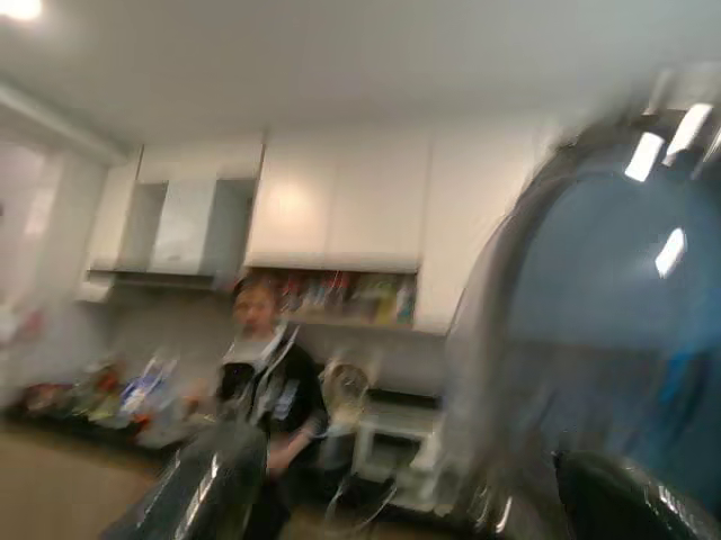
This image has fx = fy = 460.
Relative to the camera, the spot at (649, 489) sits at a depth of 3 inches.
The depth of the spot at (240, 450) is 3 inches.
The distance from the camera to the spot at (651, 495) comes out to 3 inches.
